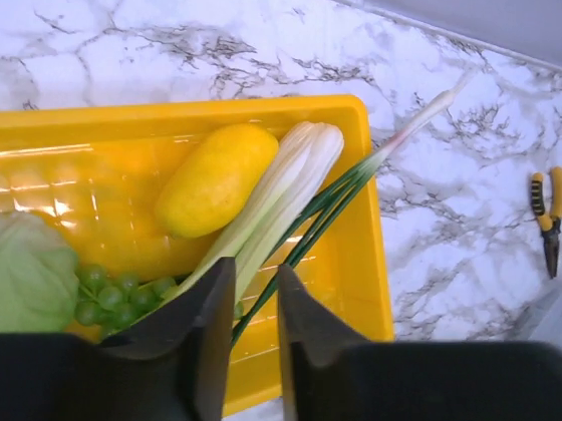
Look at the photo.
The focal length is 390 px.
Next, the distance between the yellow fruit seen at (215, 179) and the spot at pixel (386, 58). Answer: 0.272 m.
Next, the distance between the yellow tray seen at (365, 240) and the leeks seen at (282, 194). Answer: 0.098 m.
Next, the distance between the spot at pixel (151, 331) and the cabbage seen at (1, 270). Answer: 0.193 m.
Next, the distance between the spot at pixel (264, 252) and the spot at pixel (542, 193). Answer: 0.453 m.
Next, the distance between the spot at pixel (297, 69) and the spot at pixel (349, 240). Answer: 0.181 m.
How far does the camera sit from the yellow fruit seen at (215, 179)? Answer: 0.308 m.
